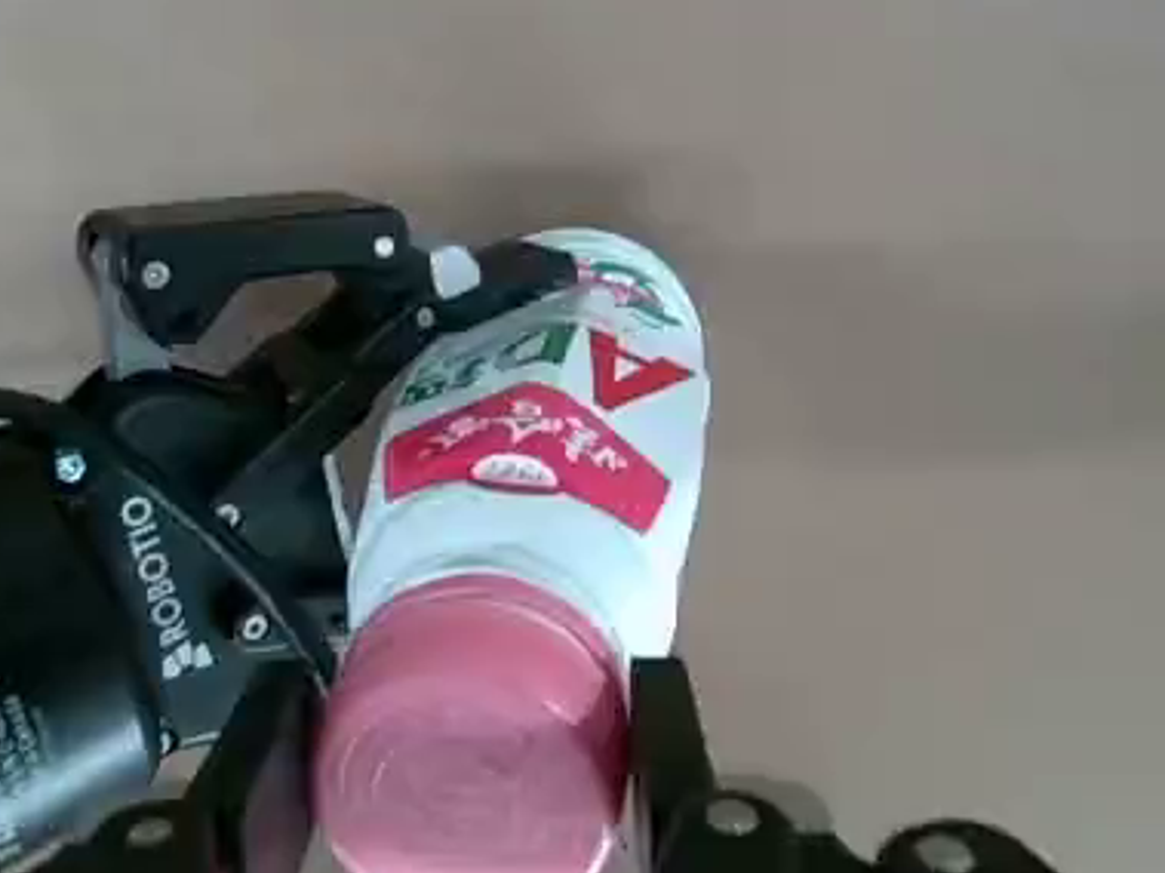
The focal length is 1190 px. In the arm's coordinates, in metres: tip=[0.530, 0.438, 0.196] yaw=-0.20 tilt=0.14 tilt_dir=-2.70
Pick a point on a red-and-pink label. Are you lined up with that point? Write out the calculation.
Red-and-pink label: at (530, 438)
Where the gripper would land: (480, 705)
Offset right in the picture ≈ 0.002 m
Offset up in the picture ≈ 0.024 m
Picture right, in the arm's axes = (cos(yaw), sin(yaw)) = (cos(-0.20), sin(-0.20)) = (0.980, -0.199)
Picture up, in the arm's axes = (-sin(yaw), cos(yaw)) = (0.199, 0.980)
Move = offset right * picture right + offset up * picture up = 0.002 * (0.980, -0.199) + 0.024 * (0.199, 0.980) = (0.007, 0.023) m
New position = tip + move = (0.530, 0.438) + (0.007, 0.023) = (0.537, 0.461) m
Distance to move = sqrt(0.007^2 + 0.023^2) = 0.024 m
Lined up (within 0.02 m)? 0.024 >= 0.02, so no
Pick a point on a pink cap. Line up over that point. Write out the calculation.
Pink cap: at (474, 726)
Where the gripper would land: (480, 705)
Offset right in the picture ≈ 0.002 m
Offset up in the picture ≈ 0.005 m
Picture right, in the arm's axes = (cos(yaw), sin(yaw)) = (cos(-0.20), sin(-0.20)) = (0.980, -0.199)
Picture up, in the arm's axes = (-sin(yaw), cos(yaw)) = (0.199, 0.980)
Move = offset right * picture right + offset up * picture up = 0.002 * (0.980, -0.199) + 0.005 * (0.199, 0.980) = (0.003, 0.005) m
New position = tip + move = (0.530, 0.438) + (0.003, 0.005) = (0.533, 0.443) m
Distance to move = sqrt(0.003^2 + 0.005^2) = 0.006 m
Lined up before moving (within 0.02 m)? 0.006 < 0.02, so yes
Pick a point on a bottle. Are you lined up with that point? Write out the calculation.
Bottle: at (530, 505)
Where the gripper would land: (480, 705)
Offset right in the picture ≈ 0.003 m
Offset up in the picture ≈ 0.018 m
Picture right, in the arm's axes = (cos(yaw), sin(yaw)) = (cos(-0.20), sin(-0.20)) = (0.980, -0.199)
Picture up, in the arm's axes = (-sin(yaw), cos(yaw)) = (0.199, 0.980)
Move = offset right * picture right + offset up * picture up = 0.003 * (0.980, -0.199) + 0.018 * (0.199, 0.980) = (0.007, 0.017) m
New position = tip + move = (0.530, 0.438) + (0.007, 0.017) = (0.537, 0.455) m
Distance to move = sqrt(0.007^2 + 0.017^2) = 0.018 m
Lined up (within 0.02 m)? 0.018 < 0.02, so yes
